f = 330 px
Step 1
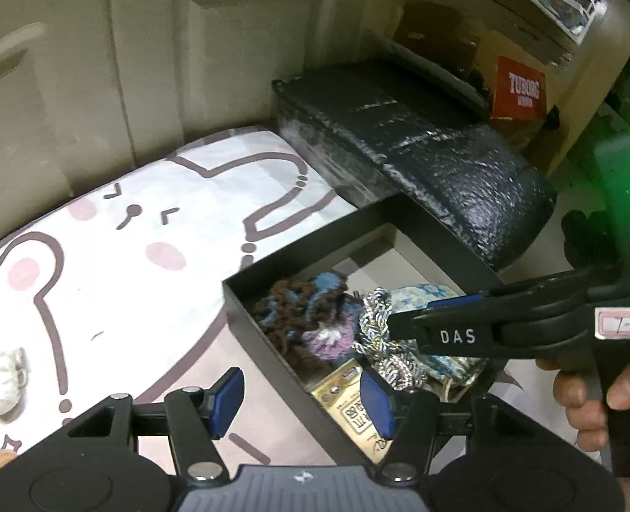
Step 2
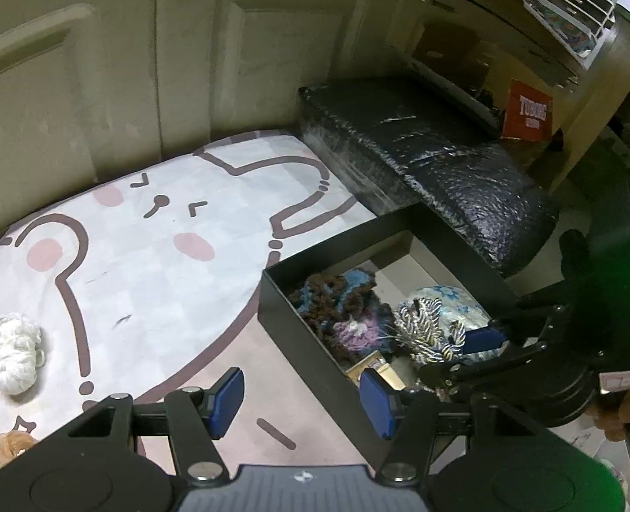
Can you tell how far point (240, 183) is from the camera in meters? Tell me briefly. Roughly 0.388 metres from the viewpoint.
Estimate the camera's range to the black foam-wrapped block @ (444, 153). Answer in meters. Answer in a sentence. It's 0.396 metres away.
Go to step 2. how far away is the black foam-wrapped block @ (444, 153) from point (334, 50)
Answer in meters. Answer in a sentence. It's about 0.220 metres.
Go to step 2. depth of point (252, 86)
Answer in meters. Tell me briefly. Looks like 0.401 metres.
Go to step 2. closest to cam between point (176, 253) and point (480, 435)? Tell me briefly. Point (480, 435), it seems.
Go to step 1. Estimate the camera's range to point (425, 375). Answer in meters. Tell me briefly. 0.247 metres, roughly.
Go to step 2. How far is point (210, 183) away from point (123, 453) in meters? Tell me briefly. Looks like 0.354 metres.
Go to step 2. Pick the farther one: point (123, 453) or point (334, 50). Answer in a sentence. Point (334, 50) is the more distant one.
